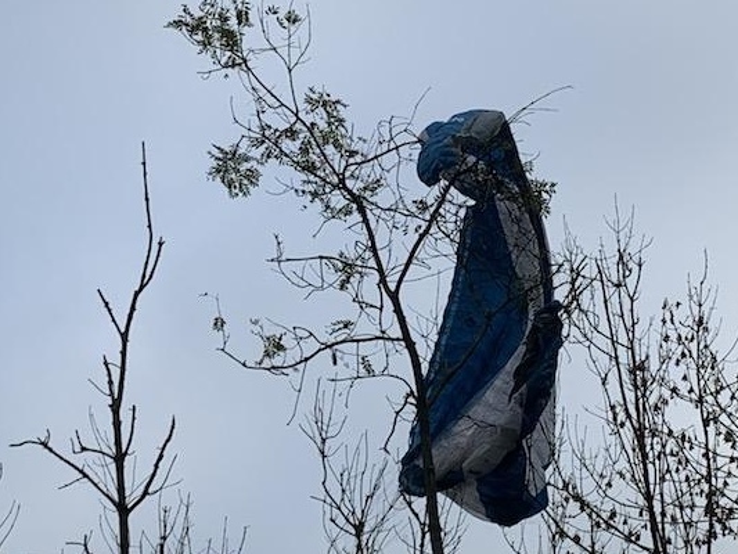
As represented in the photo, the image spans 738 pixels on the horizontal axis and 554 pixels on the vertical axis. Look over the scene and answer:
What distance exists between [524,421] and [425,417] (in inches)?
45.9

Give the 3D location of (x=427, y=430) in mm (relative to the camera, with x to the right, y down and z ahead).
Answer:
(259, 679, 4802)

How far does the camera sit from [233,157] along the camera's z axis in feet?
18.7

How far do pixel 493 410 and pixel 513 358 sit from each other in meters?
0.37

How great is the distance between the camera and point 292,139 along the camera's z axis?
571 cm

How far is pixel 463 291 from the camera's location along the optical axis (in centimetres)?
605

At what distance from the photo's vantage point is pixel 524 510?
5.86 meters

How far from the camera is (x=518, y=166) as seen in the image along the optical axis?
19.3 feet

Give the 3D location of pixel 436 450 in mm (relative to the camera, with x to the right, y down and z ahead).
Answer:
(352, 901, 5603)

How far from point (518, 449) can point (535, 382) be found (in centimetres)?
37

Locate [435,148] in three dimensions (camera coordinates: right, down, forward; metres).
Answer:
(0.35, -0.68, 5.76)

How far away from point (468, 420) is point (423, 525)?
3.59 metres

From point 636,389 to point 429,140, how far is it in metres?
2.25

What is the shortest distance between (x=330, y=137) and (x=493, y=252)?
1163 mm

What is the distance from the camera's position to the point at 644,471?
6668 mm

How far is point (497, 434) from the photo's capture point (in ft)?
18.7

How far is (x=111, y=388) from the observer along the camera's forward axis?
104 inches

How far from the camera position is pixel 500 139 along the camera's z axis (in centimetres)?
581
